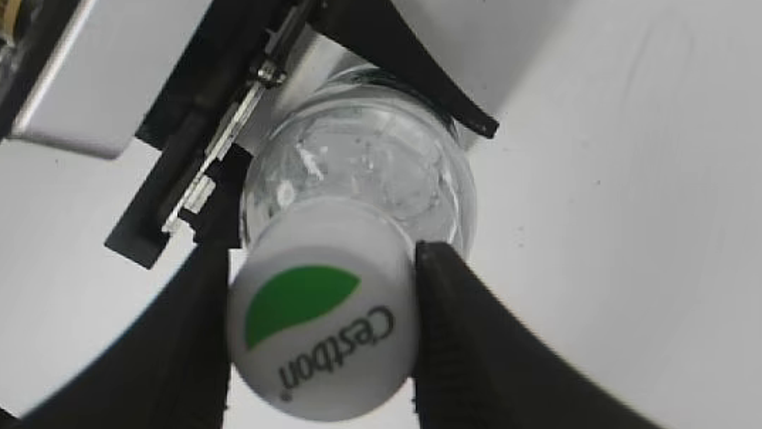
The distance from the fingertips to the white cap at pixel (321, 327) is 0.016 m.
